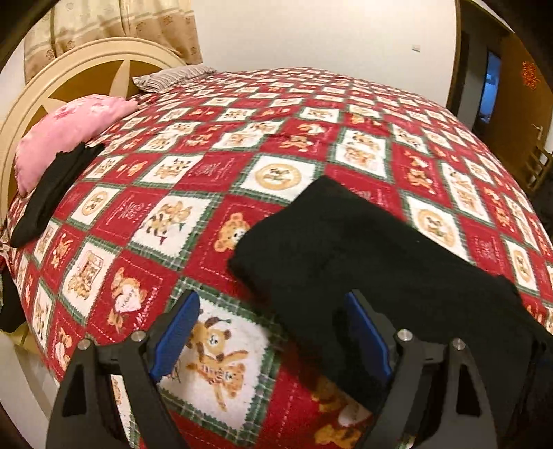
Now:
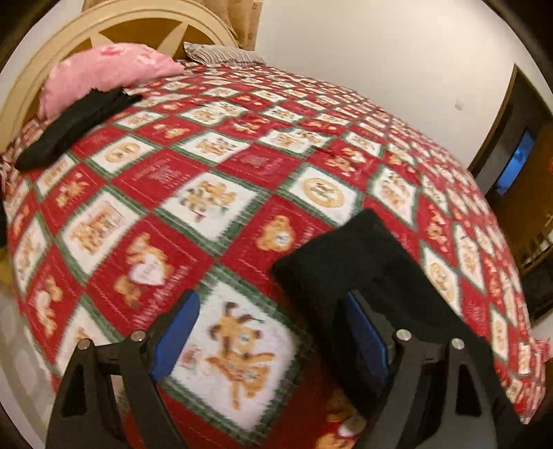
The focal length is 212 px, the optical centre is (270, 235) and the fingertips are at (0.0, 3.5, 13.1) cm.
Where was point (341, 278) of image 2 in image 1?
[295, 254]
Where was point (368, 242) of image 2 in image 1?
[320, 210]
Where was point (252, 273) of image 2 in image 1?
[212, 277]
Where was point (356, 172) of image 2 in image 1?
[314, 144]
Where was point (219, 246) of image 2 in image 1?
[181, 260]
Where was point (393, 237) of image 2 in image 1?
[357, 197]
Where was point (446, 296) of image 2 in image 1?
[445, 241]
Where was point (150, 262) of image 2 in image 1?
[128, 291]
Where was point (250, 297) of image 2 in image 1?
[212, 300]
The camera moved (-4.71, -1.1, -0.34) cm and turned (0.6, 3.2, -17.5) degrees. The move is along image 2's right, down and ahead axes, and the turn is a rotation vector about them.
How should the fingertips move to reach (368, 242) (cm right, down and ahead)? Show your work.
In image 1: (320, 210)
Lens distortion: too large to triangulate
Estimated depth ≈ 16.3 cm
Right of the camera ≈ 8.2 cm
Down from the camera ≈ 0.6 cm
Offset = (right, down, depth) - fingertips = (8.2, 0.6, 16.3) - (0.0, 3.5, 13.1) = (8.2, -2.9, 3.2) cm
Between the fingers? no
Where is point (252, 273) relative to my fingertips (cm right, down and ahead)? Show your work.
In image 1: (212, 277)
Lens distortion: small
Corrected for the turn = (212, 277) rotated by (-0.6, -3.2, 17.5) degrees = (189, 258)
Disparity in x = 189 - 252 = -63 px
Pixels from centre = 189 - 270 = -81 px
Depth = (focal length * move right - pixels from centre * move ahead) / disparity = (212 * (-4.71) - (-81) * (-0.34)) / (-63) = (-998.52 - 27.54) / (-63) = -1026.06 / (-63) = 16.3 cm
Right of the camera = (x - centre x) * depth / focal length = (252 - 270) * 16.3 / 212 = -1.4 cm
Down from the camera = (y - centre y) * depth / focal length = (273 - 235) * 16.3 / 212 = 2.9 cm
Offset = (right, down, depth) - fingertips = (-1.4, 2.9, 16.3) - (0.0, 3.5, 13.1) = (-1.4, -0.6, 3.2) cm
Between the fingers? no
